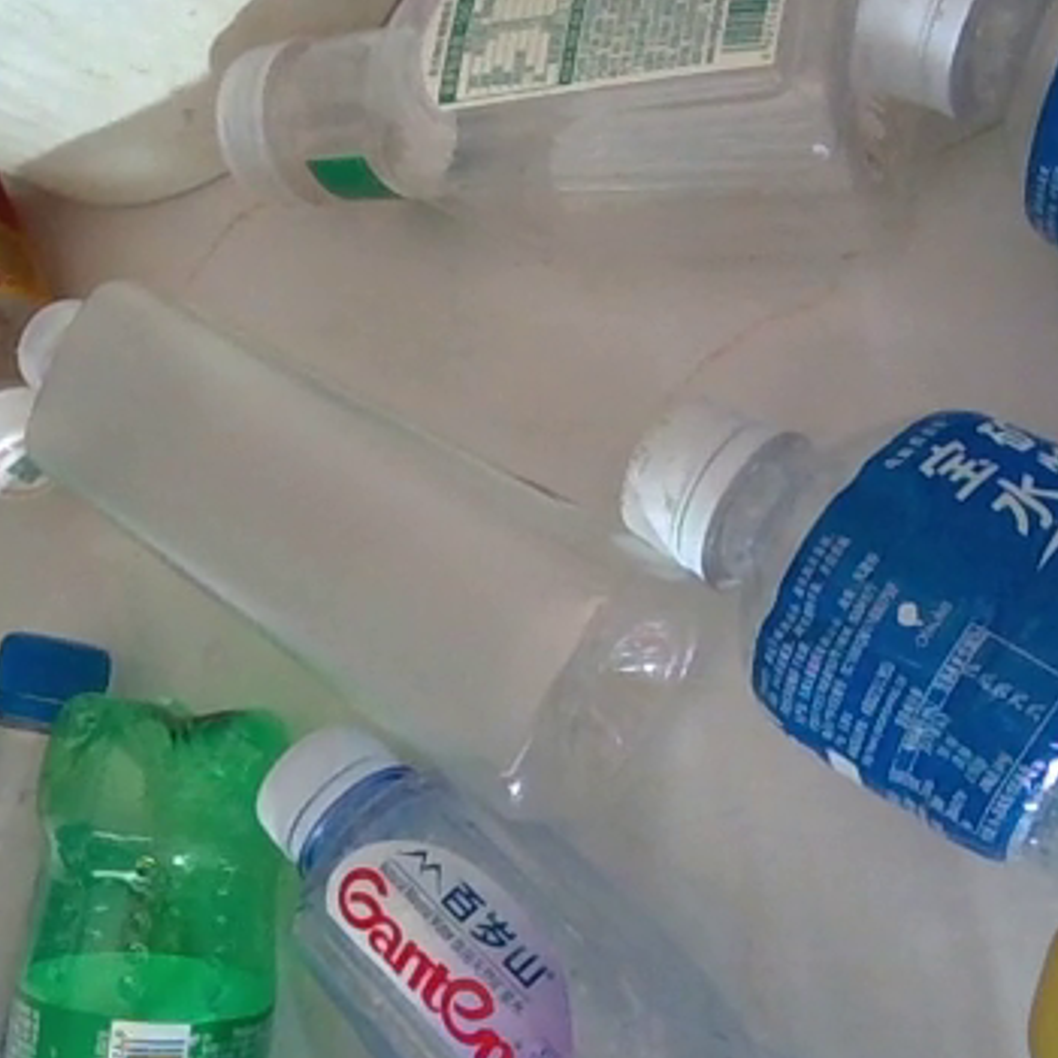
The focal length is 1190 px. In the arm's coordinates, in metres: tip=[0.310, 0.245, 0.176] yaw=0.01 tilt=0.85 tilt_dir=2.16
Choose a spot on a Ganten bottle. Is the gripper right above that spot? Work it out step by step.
Ganten bottle: at (470, 989)
Where the gripper would land: (890, 878)
Offset right in the picture ~ -0.063 m
Offset up in the picture ~ -0.019 m
Picture right, in the arm's axes = (cos(yaw), sin(yaw)) = (cos(0.01), sin(0.01)) = (1.000, 0.010)
Picture up, in the arm's axes = (-sin(yaw), cos(yaw)) = (-0.010, 1.000)
Move = offset right * picture right + offset up * picture up = -0.063 * (1.000, 0.010) + (-0.019) * (-0.010, 1.000) = (-0.063, -0.020) m
Goal = tip + move = (0.310, 0.245) + (-0.063, -0.020) = (0.247, 0.225) m
Length of the move = sqrt((-0.063)**2 + (-0.020)**2) = 0.066 m
Lined up (within 0.02 m)? 0.066 >= 0.02, so no
